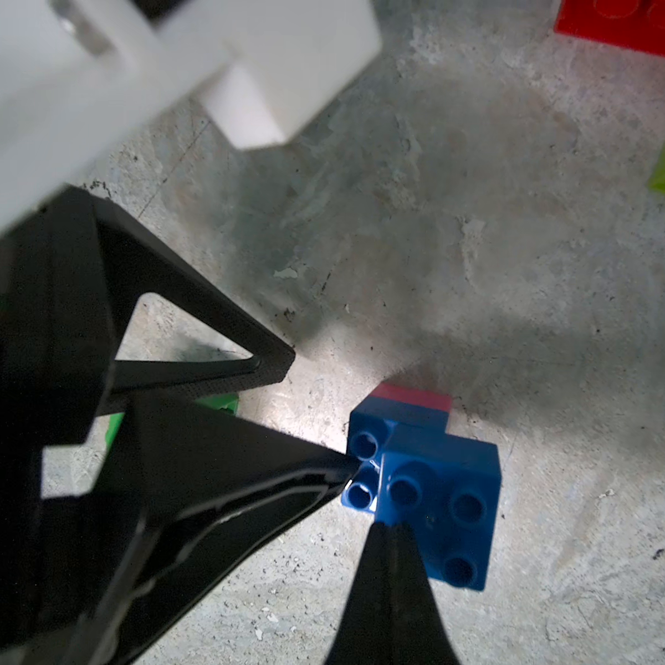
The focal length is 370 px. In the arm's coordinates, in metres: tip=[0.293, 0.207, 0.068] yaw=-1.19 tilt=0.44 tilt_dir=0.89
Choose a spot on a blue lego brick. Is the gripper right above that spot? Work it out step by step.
Blue lego brick: at (440, 483)
Spot straight below the gripper: (418, 443)
Gap right in the picture ~ 0.013 m
Gap up in the picture ~ 0.011 m (measured in the arm's xy plane; from this camera angle, the point appears below the landing spot)
Picture right, in the arm's axes = (cos(yaw), sin(yaw)) = (cos(-1.19), sin(-1.19)) = (0.372, -0.928)
Picture up, in the arm's axes = (-sin(yaw), cos(yaw)) = (0.928, 0.372)
Move = gap right * picture right + gap up * picture up = 0.013 * (0.372, -0.928) + 0.011 * (0.928, 0.372) = (0.015, -0.008) m
Target = tip + move = (0.293, 0.207) + (0.015, -0.008) = (0.308, 0.199) m
Distance to move = sqrt(0.015**2 + (-0.008)**2) = 0.017 m
Lined up (within 0.02 m)? 0.017 < 0.02, so yes
